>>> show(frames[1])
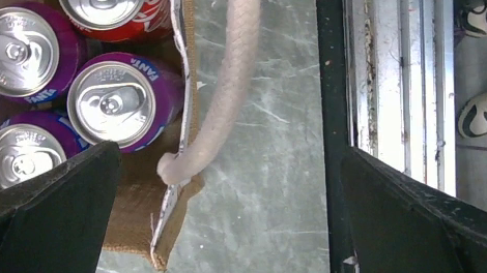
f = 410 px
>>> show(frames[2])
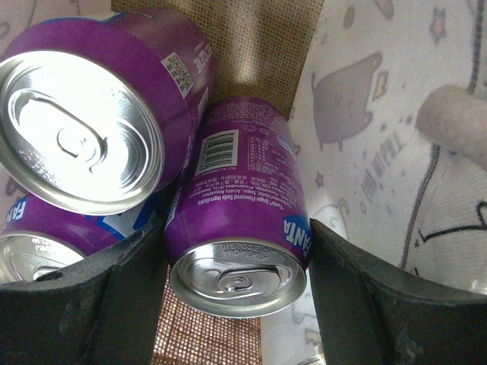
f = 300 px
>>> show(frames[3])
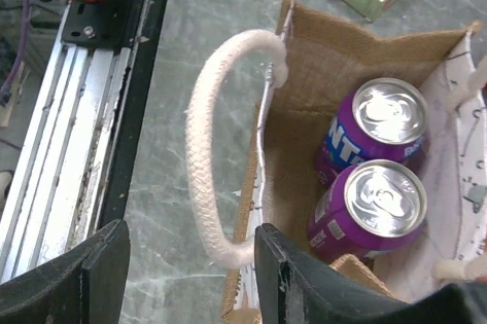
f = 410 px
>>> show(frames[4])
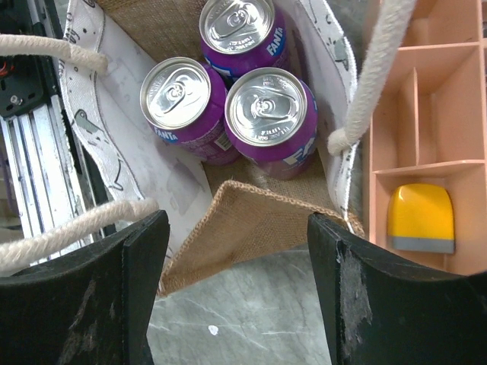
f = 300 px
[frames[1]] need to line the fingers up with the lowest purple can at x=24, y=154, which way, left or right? Left
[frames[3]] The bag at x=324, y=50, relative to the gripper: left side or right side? Right
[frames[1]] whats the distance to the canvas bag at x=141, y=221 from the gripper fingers 13.1 cm
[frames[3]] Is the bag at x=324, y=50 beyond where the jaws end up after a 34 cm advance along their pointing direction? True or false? False
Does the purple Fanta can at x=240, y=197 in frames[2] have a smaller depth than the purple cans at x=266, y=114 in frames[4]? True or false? True
